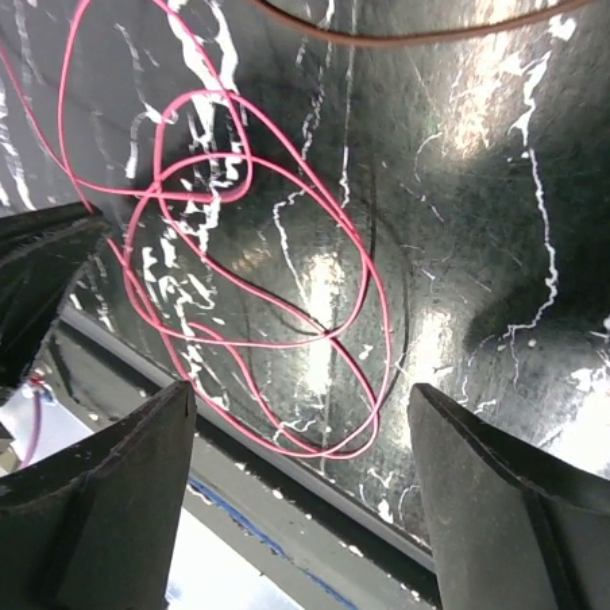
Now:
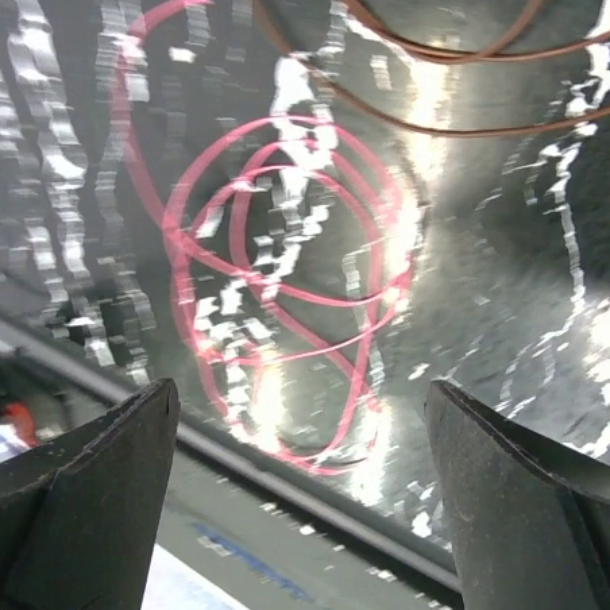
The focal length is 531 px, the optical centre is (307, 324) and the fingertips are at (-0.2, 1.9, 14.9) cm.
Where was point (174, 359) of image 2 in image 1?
[130, 311]
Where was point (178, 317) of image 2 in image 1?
[125, 266]
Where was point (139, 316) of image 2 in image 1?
[92, 262]
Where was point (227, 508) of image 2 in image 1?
[205, 460]
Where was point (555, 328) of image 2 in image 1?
[521, 320]
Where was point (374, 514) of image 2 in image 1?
[336, 493]
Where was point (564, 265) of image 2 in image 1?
[531, 237]
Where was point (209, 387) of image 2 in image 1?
[168, 344]
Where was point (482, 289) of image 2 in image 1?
[429, 262]
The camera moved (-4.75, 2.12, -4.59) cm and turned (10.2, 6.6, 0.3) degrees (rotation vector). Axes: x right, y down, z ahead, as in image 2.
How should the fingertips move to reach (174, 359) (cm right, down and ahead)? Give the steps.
In image 1: (130, 311)
Lens distortion: small
With the camera's turn undone = (130, 311) rotated by (-10.2, -6.6, -0.3) degrees = (56, 409)
Parallax in x = 56 - 174 = -118 px
Pixels from centre = 56 - 307 = -251 px
Depth = (focal length * move right - pixels from centre * move ahead) / parallax = (531 * (-4.75) - (-251) * (-4.59)) / (-118) = (-2522.25 - 1152.09) / (-118) = -3674.34 / (-118) = 31.1 cm
Right of the camera = (x - centre x) * depth / focal length = (174 - 307) * 31.1 / 531 = -7.8 cm
Down from the camera = (y - centre y) * depth / focal length = (359 - 324) * 31.1 / 531 = 2.0 cm
Offset = (right, down, depth) - fingertips = (-7.8, 2.0, 31.1) - (-0.2, 1.9, 14.9) = (-7.6, 0.1, 16.2) cm
Between the fingers? no
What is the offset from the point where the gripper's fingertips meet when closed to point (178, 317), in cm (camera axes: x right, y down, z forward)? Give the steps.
In image 1: (125, 266)
Lens distortion: small
With the camera's turn undone = (125, 266) rotated by (-10.2, -6.6, -0.3) degrees = (54, 362)
Parallax in x = 54 - 178 = -124 px
Pixels from centre = 54 - 307 = -253 px
Depth = (focal length * move right - pixels from centre * move ahead) / parallax = (531 * (-4.75) - (-253) * (-4.59)) / (-124) = (-2522.25 - 1161.27) / (-124) = -3683.52 / (-124) = 29.7 cm
Right of the camera = (x - centre x) * depth / focal length = (178 - 307) * 29.7 / 531 = -7.2 cm
Down from the camera = (y - centre y) * depth / focal length = (317 - 324) * 29.7 / 531 = -0.4 cm
Offset = (right, down, depth) - fingertips = (-7.2, -0.4, 29.7) - (-0.2, 1.9, 14.9) = (-7.0, -2.3, 14.8) cm
Between the fingers? no
